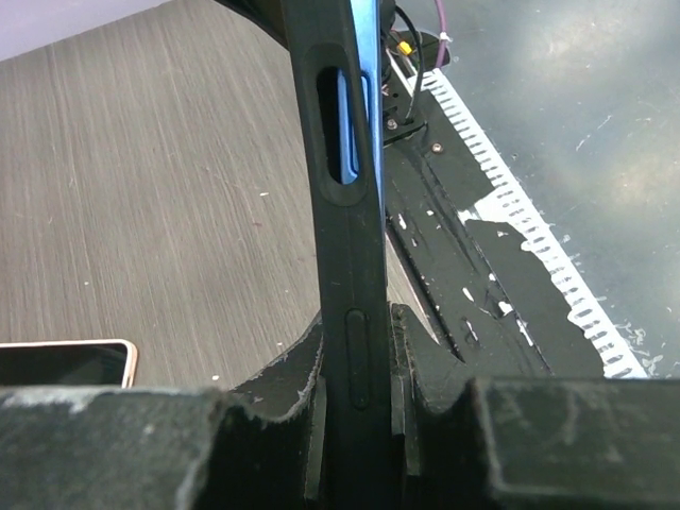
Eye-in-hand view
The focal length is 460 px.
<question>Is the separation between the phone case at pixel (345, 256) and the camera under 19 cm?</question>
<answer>Yes.</answer>
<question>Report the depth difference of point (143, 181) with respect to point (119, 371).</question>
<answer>9.6 cm.</answer>
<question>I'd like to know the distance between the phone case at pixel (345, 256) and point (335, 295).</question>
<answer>0.7 cm.</answer>
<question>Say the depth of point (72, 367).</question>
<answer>42.8 cm.</answer>
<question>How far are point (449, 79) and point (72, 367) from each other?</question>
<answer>47.2 cm.</answer>
